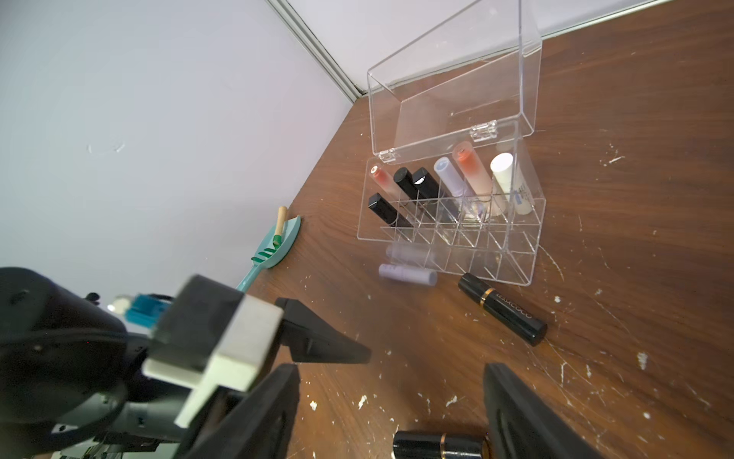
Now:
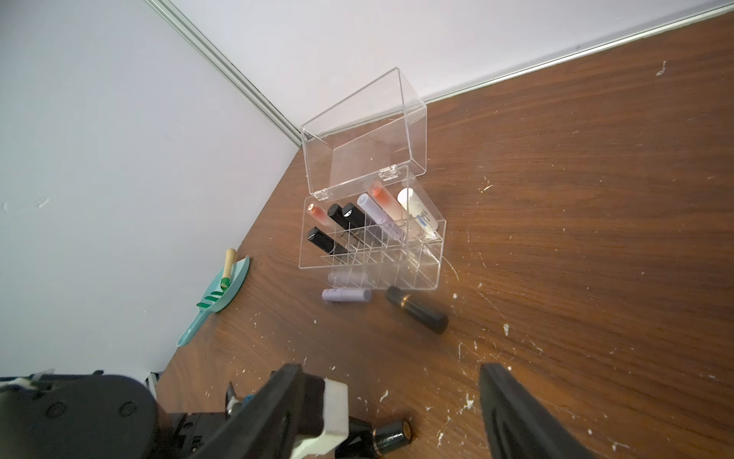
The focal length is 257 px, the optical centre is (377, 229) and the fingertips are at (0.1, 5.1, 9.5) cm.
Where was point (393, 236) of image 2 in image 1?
[471, 213]
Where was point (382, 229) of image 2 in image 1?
[459, 203]
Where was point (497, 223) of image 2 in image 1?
[630, 211]
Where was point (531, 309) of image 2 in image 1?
[690, 340]
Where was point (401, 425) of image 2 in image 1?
[479, 444]
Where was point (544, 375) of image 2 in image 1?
[715, 442]
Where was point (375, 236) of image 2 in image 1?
[448, 211]
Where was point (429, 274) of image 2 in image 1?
[521, 266]
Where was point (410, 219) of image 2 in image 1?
[499, 194]
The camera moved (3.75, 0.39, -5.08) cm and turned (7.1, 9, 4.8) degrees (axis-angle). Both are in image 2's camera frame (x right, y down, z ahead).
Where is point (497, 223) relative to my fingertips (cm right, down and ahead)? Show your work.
Same point in image 1: (630, 211)
Lens distortion: small
Without the rotation = (630, 211) rotated by (-7.1, -9, -4.8) degrees = (559, 226)
Parallax in x = 559 - 497 = 62 px
Pixels from centre = 559 - 377 = 182 px
Depth = (focal length × move right - pixels from centre × move ahead) / parallax = (257 × 3.75 - 182 × (-5.08)) / 62 = (963.75 - (-924.56)) / 62 = 1888.31 / 62 = 30.5 cm
Right of the camera ≈ 14.1 cm
Down from the camera ≈ -0.6 cm
Offset = (right, down, depth) - fingertips = (14.1, -0.6, 30.5) - (0.1, 5.1, 9.5) = (14.0, -5.7, 21.0) cm
Between the fingers? no
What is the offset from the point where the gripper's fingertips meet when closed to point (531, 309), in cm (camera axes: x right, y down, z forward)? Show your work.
Same point in image 1: (690, 340)
Lens distortion: small
Without the rotation = (690, 340) rotated by (-7.1, -9, -4.8) degrees = (625, 336)
Parallax in x = 625 - 531 = 94 px
Pixels from centre = 625 - 377 = 248 px
Depth = (focal length × move right - pixels from centre × move ahead) / parallax = (257 × 3.75 - 248 × (-5.08)) / 94 = (963.75 - (-1259.84)) / 94 = 2223.59 / 94 = 23.7 cm
Right of the camera ≈ 14.1 cm
Down from the camera ≈ 6.8 cm
Offset = (right, down, depth) - fingertips = (14.1, 6.8, 23.7) - (0.1, 5.1, 9.5) = (14.0, 1.7, 14.2) cm
Between the fingers? no
